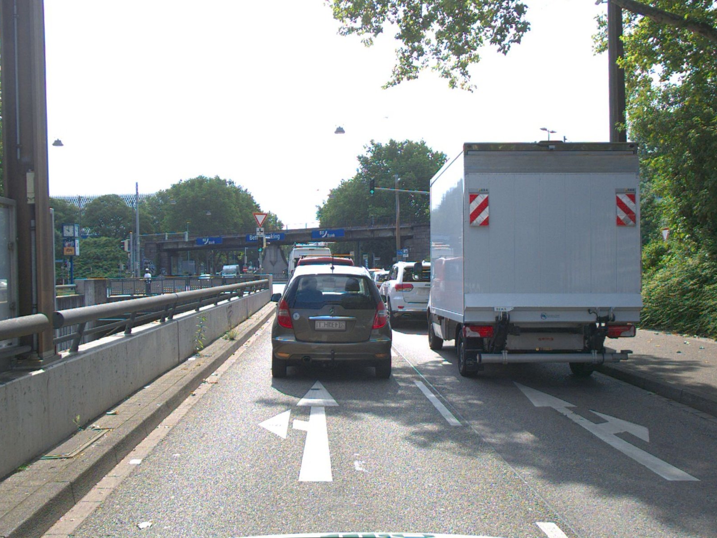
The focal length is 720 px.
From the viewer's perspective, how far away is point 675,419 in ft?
25.8

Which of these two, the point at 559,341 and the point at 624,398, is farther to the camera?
the point at 559,341

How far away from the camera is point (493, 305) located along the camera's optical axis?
31.7 ft

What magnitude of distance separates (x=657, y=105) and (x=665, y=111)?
1.74 meters

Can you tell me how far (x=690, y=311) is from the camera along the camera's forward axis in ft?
49.8

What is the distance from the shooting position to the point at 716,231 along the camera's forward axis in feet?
52.8

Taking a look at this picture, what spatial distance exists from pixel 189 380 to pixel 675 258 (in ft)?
40.4

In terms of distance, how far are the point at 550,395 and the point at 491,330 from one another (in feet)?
3.69

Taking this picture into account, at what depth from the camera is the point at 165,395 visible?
808 cm

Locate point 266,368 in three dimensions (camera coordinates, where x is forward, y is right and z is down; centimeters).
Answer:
(1105, -140, 145)

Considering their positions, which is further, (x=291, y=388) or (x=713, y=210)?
(x=713, y=210)

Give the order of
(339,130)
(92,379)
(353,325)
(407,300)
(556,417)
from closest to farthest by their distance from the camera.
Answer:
1. (92,379)
2. (556,417)
3. (353,325)
4. (407,300)
5. (339,130)

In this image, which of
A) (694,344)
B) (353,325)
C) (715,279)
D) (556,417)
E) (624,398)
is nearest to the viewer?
(556,417)

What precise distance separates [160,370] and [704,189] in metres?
12.9

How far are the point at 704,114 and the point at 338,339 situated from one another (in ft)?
36.6

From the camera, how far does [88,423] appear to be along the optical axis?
646 cm

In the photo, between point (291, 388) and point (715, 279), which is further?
point (715, 279)

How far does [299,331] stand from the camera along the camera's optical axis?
10167 mm

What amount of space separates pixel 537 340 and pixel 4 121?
45.2 metres

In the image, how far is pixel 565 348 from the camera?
11.0 metres

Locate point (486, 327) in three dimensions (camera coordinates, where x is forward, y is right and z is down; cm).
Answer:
(988, 173, 75)

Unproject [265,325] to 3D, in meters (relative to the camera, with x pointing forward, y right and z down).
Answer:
(19.82, -2.56, 1.48)

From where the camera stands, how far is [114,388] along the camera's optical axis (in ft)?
24.0
